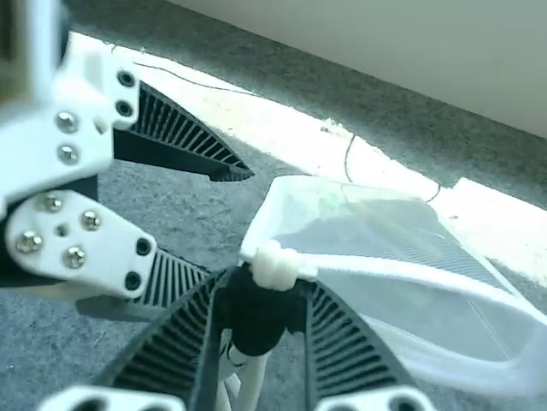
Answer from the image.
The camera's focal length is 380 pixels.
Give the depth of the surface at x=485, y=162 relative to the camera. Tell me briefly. The distance between the lens and the surface at x=485, y=162 is 39.9 centimetres.
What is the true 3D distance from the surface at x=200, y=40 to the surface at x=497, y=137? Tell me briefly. The straight-line distance between the surface at x=200, y=40 and the surface at x=497, y=137 is 37.5 centimetres.
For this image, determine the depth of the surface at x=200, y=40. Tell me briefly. The distance between the lens and the surface at x=200, y=40 is 49.4 centimetres.
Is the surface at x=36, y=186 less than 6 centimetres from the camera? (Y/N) N
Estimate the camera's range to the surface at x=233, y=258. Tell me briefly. The surface at x=233, y=258 appears at a camera distance of 29.3 centimetres.
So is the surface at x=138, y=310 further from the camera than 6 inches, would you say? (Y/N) N
